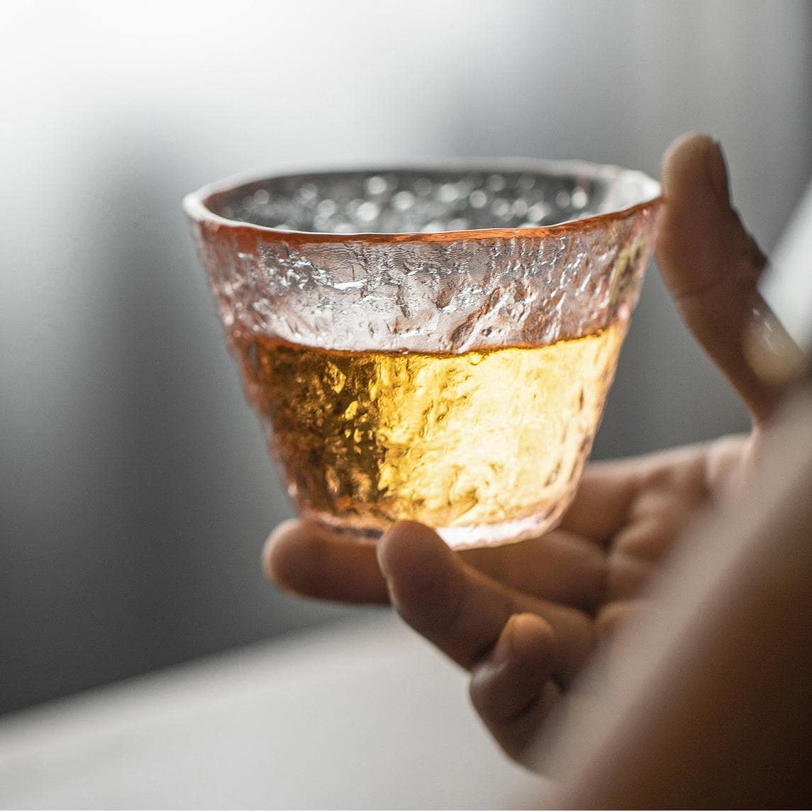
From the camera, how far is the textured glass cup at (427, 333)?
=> 0.243 metres or so.
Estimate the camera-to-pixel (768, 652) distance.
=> 0.182 metres or so.
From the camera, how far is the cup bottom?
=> 0.262 metres.
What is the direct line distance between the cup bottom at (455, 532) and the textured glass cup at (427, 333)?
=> About 0.038 metres, straight-line.
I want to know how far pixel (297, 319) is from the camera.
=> Estimated at 0.248 metres.
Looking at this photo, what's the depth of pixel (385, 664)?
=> I'd estimate 0.367 metres.
